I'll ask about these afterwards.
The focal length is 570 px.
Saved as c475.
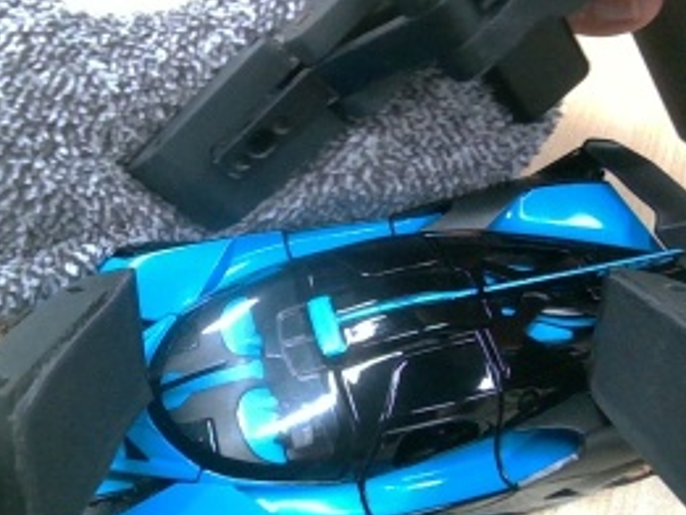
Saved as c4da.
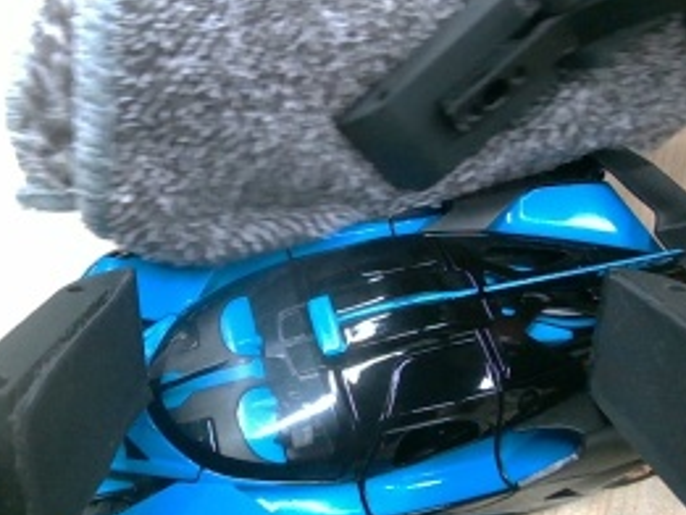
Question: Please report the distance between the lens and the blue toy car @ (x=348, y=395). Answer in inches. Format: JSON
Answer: {"value_in": 3.7}

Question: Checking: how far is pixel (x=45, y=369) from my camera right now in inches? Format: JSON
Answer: {"value_in": 2.4}

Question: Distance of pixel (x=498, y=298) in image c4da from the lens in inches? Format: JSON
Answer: {"value_in": 4.1}

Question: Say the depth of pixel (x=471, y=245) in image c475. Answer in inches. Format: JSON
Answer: {"value_in": 4.6}

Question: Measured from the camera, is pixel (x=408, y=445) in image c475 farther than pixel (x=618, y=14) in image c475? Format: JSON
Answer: {"value": false}

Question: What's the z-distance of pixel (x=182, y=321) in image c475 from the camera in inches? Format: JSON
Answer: {"value_in": 4.3}

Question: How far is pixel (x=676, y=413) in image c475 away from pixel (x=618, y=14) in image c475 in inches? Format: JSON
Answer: {"value_in": 3.3}

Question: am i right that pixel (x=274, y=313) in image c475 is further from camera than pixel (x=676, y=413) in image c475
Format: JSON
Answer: {"value": true}

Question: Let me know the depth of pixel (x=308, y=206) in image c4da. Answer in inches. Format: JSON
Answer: {"value_in": 4.6}

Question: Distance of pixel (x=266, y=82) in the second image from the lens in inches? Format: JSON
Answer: {"value_in": 4.0}

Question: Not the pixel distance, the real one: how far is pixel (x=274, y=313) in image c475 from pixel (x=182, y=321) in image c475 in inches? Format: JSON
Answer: {"value_in": 0.7}

